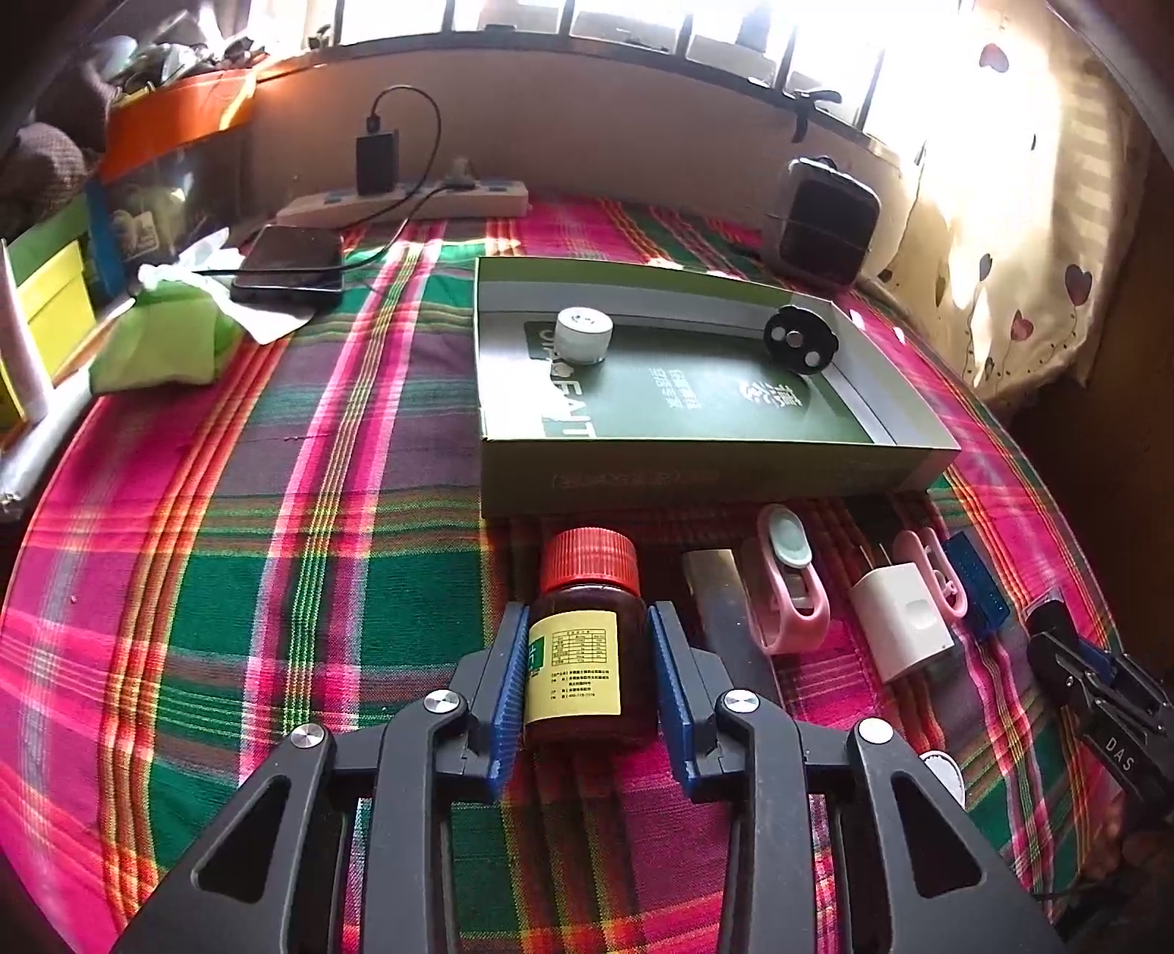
Question: Which is further into the scene, the phone or the brown bottle?
Answer: The phone is farther.

Question: Between the black disc and the green box, which is nearer the lens?
Answer: Going with the green box.

Question: Confirm or deny: the white round cap is wider than 60 mm. True or false?
Answer: false

Question: How far away from the viewer does the white round cap sit in mm?
Answer: Estimated at 201 mm.

